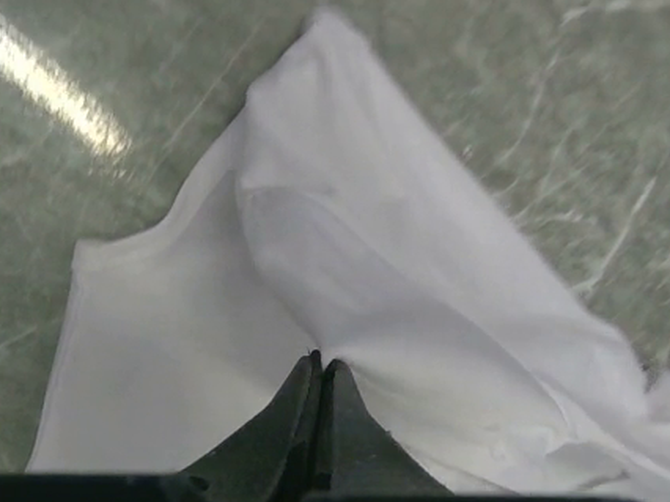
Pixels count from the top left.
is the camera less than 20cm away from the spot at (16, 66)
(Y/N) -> N
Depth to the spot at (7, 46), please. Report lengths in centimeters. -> about 27.1cm
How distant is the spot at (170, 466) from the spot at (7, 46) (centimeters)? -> about 21.3cm
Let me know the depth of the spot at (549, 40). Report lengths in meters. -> about 0.397m
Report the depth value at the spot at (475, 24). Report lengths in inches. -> about 14.6in
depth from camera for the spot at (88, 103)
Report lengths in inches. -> about 11.3in
